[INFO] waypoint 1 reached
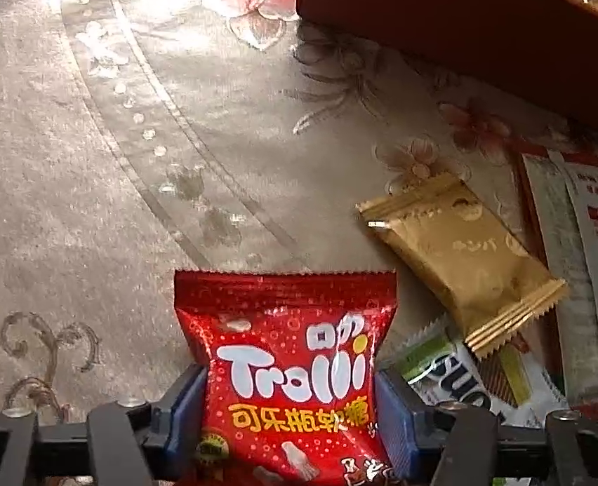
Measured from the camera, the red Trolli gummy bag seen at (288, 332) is 15 centimeters away.
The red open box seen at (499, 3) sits 21 centimeters from the camera.
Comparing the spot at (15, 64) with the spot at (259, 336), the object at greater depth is the spot at (15, 64).
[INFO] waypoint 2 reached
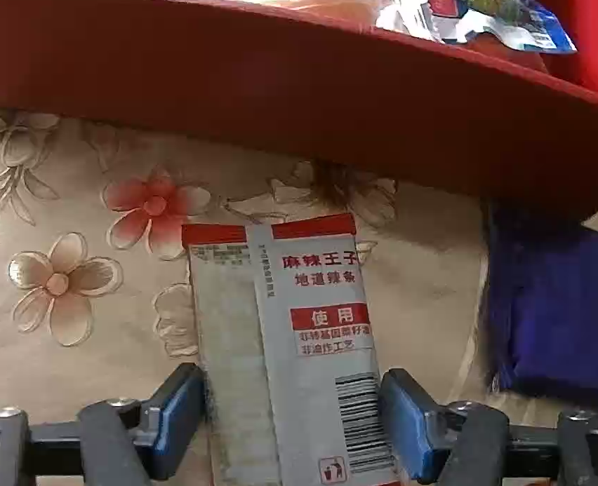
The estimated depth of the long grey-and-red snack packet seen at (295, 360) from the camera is 16 centimeters.
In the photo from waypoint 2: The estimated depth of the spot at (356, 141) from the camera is 19 centimeters.
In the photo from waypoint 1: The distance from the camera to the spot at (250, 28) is 24 centimeters.
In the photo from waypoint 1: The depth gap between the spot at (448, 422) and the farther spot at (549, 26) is 11 centimeters.
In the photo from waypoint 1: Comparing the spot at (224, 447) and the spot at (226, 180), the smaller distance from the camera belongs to the spot at (224, 447).
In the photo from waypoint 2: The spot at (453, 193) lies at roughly 20 centimeters from the camera.
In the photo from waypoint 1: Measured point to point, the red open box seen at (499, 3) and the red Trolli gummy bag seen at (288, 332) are 17 centimeters apart.
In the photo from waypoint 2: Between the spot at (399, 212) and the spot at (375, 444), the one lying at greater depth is the spot at (399, 212).
